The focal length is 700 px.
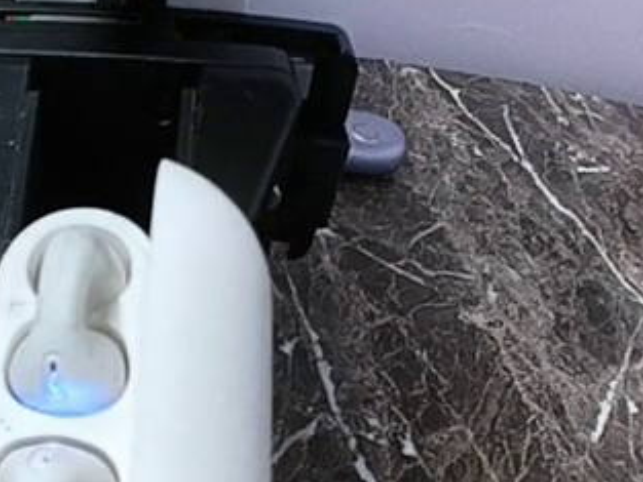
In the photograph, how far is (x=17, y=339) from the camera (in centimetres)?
8.5

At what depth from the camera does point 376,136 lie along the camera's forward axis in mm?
434

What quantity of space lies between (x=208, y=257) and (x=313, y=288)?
10.74 inches

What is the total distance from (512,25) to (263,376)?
64.0 centimetres

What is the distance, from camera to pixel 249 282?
0.267 feet

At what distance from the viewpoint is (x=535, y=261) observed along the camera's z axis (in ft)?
1.37

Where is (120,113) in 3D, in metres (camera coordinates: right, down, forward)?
(-0.039, -0.026, 0.134)

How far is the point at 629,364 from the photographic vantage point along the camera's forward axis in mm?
371

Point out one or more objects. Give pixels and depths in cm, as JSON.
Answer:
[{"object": "charging case", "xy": [208, 435], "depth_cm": 7.0}, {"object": "small blue light", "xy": [58, 382], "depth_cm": 8.0}, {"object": "wireless bluetooth earbuds", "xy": [66, 294], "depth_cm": 8.7}]

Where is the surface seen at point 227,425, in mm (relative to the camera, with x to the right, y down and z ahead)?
(-10, 19, 72)

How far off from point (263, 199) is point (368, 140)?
312 mm

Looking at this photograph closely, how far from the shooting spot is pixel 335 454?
28.1 centimetres

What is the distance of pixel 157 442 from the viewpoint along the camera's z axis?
6.8 centimetres

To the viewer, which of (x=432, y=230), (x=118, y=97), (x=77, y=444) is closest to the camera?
(x=77, y=444)

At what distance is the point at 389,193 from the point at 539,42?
0.34 metres

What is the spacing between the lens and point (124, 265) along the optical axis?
9.6 centimetres

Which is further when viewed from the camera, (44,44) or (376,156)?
(376,156)

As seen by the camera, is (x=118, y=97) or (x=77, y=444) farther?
(x=118, y=97)
